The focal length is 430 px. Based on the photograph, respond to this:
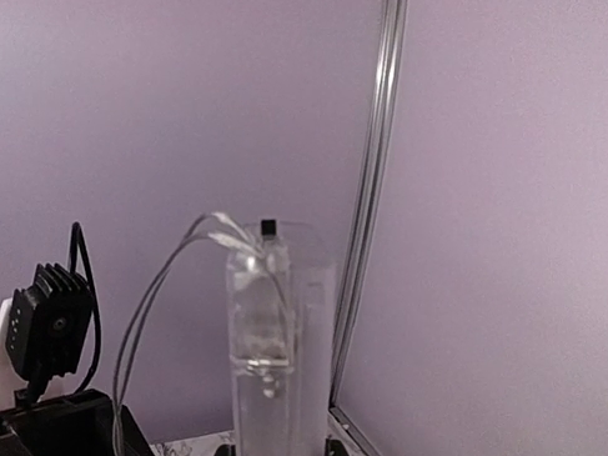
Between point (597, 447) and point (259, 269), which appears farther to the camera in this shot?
point (597, 447)

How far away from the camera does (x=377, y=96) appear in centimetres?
74.1

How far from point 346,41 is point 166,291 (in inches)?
20.15

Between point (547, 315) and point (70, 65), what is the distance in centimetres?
70.0

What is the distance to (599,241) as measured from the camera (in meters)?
0.42

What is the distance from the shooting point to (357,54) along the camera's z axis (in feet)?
2.31

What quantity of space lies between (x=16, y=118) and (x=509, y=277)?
0.69m

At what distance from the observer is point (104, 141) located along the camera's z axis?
542mm

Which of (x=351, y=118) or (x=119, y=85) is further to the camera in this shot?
(x=351, y=118)

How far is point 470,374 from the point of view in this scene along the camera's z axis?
59.4 centimetres

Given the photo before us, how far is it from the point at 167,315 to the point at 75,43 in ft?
1.45

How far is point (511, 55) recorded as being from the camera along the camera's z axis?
1.693 ft

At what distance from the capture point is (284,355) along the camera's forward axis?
2.69 inches

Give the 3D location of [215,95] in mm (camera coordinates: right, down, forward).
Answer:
(-128, -195, 604)

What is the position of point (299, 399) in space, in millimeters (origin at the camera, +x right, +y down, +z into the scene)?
(-1, 29, 70)

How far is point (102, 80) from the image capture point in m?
0.51

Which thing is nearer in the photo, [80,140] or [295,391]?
[295,391]

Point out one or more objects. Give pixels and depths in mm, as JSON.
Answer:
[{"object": "box", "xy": [272, 385], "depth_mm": 69}]
